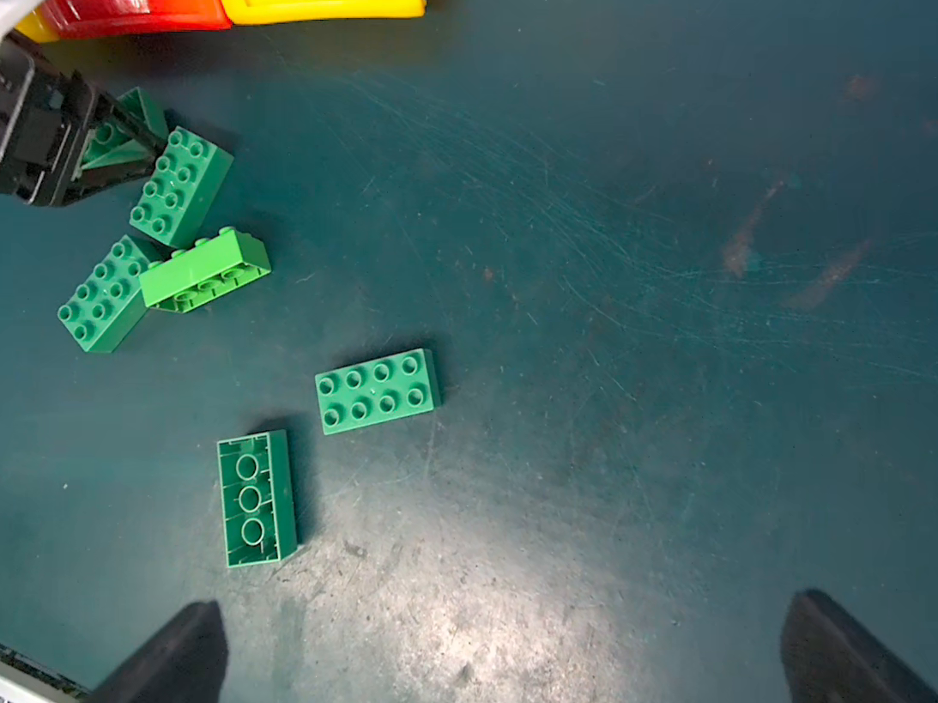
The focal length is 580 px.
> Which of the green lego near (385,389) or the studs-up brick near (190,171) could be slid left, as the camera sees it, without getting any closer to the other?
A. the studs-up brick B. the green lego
A. the studs-up brick
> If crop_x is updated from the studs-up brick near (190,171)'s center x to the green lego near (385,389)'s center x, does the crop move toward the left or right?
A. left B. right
B. right
